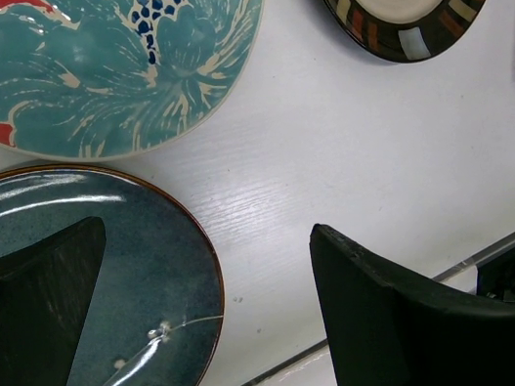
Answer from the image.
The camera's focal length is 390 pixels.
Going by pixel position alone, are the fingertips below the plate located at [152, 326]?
No.
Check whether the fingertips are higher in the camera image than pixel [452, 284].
Yes.
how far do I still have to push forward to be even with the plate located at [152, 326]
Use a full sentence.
For the fingertips to be even with the plate located at [152, 326], the arm must advance 1.2 cm.
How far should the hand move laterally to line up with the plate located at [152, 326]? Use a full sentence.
Measured left/right from the fingertips, the plate located at [152, 326] sits 4.2 cm left.
